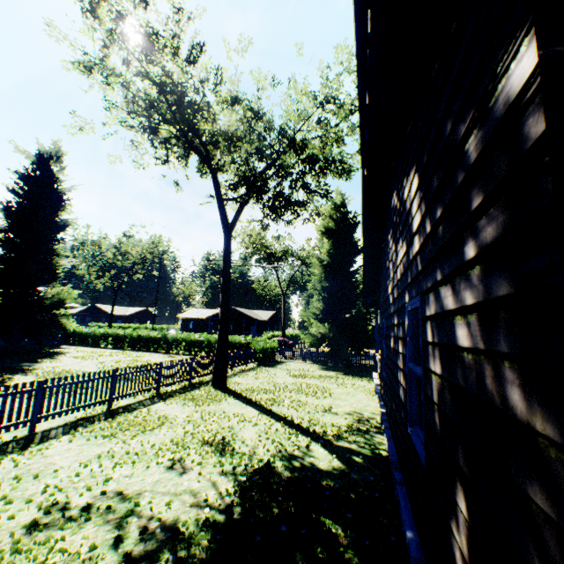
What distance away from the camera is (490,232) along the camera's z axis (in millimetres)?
1273

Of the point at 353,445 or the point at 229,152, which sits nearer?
the point at 353,445

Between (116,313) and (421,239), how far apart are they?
78.3m

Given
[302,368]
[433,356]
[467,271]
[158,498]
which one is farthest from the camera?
[302,368]

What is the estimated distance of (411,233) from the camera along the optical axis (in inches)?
134

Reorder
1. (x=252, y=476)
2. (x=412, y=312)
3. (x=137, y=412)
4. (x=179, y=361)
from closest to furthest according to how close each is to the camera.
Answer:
(x=412, y=312), (x=252, y=476), (x=137, y=412), (x=179, y=361)

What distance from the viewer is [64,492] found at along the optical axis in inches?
203

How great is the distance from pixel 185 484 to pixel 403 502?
4.09 m

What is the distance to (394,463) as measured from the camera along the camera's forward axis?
4598 millimetres

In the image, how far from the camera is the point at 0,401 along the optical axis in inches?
409

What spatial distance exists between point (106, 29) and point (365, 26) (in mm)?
20643

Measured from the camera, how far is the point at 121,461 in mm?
6301

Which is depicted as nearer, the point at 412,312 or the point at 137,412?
the point at 412,312

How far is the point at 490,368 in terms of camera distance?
1.27 metres

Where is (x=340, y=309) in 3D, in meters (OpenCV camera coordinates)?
(5.24, 2.48, 25.23)

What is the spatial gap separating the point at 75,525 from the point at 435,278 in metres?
6.19

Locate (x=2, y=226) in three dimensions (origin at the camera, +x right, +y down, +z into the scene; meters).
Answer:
(-25.86, -5.17, 26.06)

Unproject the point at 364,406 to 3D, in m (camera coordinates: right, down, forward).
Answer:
(3.51, 5.31, 12.02)

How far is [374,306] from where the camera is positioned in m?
14.8

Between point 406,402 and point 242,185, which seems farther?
point 242,185

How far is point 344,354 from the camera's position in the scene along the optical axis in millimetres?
22594

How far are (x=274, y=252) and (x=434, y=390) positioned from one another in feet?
150

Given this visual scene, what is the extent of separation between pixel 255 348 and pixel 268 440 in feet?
52.6
